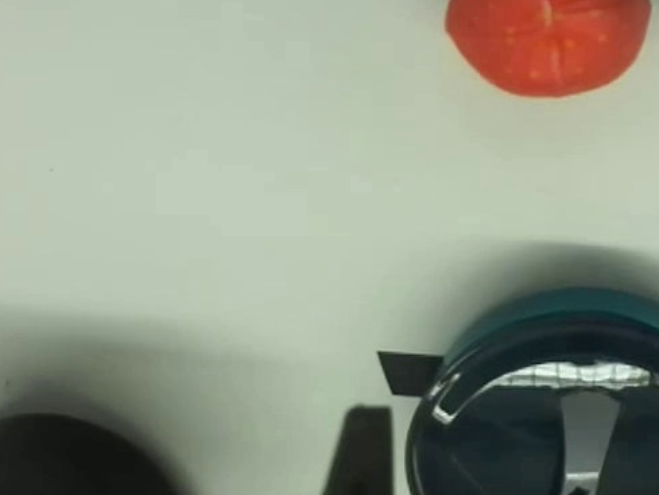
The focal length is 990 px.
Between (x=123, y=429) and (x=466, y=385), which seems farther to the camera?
(x=123, y=429)

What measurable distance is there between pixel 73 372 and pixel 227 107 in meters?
0.128

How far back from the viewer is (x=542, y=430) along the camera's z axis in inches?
12.36

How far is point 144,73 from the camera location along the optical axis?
1.080 feet

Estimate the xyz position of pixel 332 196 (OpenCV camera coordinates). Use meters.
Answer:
(0.002, -0.017, 0.330)

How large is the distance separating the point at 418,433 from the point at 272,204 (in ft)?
0.298

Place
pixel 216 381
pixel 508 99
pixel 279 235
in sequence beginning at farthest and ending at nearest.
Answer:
pixel 216 381 > pixel 279 235 > pixel 508 99

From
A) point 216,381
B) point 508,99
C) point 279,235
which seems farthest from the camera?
point 216,381

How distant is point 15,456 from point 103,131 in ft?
0.383

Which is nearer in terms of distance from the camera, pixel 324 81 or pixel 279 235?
pixel 324 81

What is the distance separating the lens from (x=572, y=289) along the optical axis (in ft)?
1.055

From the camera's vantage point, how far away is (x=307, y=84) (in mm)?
317

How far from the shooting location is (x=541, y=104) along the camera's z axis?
0.300 m

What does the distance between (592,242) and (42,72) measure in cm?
18.6

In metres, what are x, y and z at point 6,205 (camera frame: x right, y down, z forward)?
(-0.111, -0.014, 0.363)

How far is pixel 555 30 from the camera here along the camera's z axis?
0.245 meters

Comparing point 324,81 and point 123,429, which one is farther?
point 123,429

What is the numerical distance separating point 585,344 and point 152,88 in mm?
160

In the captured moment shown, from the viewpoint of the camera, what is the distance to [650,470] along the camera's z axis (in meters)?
0.312

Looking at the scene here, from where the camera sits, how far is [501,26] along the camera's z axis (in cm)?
25.1

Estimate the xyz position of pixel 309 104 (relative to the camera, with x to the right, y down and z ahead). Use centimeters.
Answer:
(-0.6, -4.5, 32.0)

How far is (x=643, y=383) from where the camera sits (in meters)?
0.300
